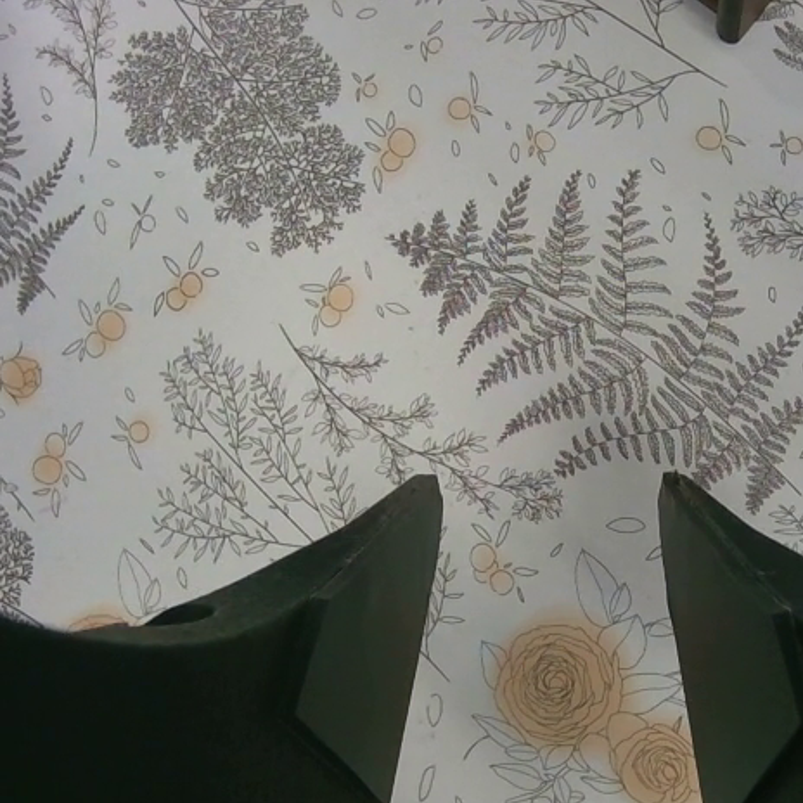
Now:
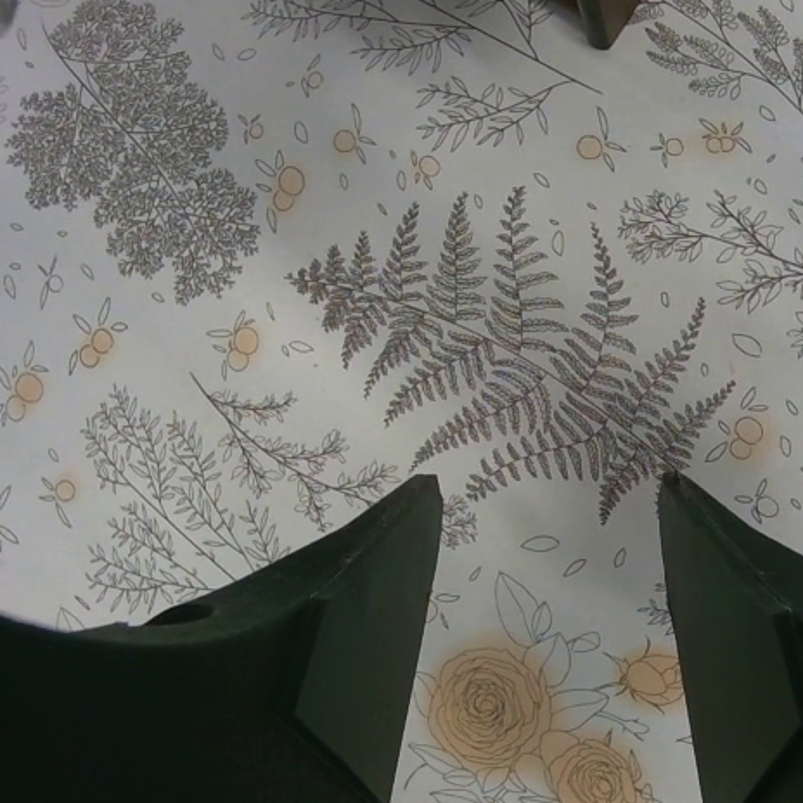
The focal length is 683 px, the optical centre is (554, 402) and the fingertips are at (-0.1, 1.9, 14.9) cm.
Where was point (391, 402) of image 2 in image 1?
[486, 372]
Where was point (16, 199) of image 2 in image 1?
[115, 136]
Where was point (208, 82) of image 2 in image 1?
[324, 37]
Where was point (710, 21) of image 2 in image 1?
out of view
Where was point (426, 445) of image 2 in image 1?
[517, 418]
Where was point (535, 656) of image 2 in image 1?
[610, 637]
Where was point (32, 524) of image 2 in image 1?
[102, 462]
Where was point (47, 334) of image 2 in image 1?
[134, 273]
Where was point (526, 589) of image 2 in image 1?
[607, 569]
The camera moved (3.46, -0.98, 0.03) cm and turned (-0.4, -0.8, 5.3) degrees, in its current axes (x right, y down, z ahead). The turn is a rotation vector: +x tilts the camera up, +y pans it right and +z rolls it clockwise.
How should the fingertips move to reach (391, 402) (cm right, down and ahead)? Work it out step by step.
In image 1: (486, 372)
Lens distortion: small
Without the rotation = (486, 372) rotated by (0.4, 0.8, -5.3) degrees = (493, 373)
Disparity in x = 493 - 391 = 102 px
Pixels from centre = 493 - 554 = -61 px
Depth = (focal length · move right - pixels from centre · move ahead) / disparity = (683 · 3.46 - (-61) · 0.03) / 102 = (2363.18 - (-1.83)) / 102 = 2365.01 / 102 = 23.2 cm
Right of the camera = (x - centre x) · depth / focal length = (391 - 554) · 23.2 / 683 = -5.5 cm
Down from the camera = (y - centre y) · depth / focal length = (402 - 402) · 23.2 / 683 = 0.0 cm
Offset = (right, down, depth) - fingertips = (-5.5, 0.0, 23.2) - (-0.1, 1.9, 14.9) = (-5.4, -1.9, 8.3) cm
Between the fingers? no
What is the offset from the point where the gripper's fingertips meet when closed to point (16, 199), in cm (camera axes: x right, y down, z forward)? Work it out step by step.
In image 1: (115, 136)
Lens distortion: small
Without the rotation = (115, 136) rotated by (0.4, 0.8, -5.3) degrees = (105, 174)
Disparity in x = 105 - 16 = 89 px
Pixels from centre = 105 - 554 = -449 px
Depth = (focal length · move right - pixels from centre · move ahead) / disparity = (683 · 3.46 - (-449) · 0.03) / 89 = (2363.18 - (-13.47)) / 89 = 2376.65 / 89 = 26.7 cm
Right of the camera ≈ -21.4 cm
Down from the camera ≈ -8.0 cm
Offset = (right, down, depth) - fingertips = (-21.4, -8.0, 26.7) - (-0.1, 1.9, 14.9) = (-21.3, -9.9, 11.8) cm
Between the fingers? no
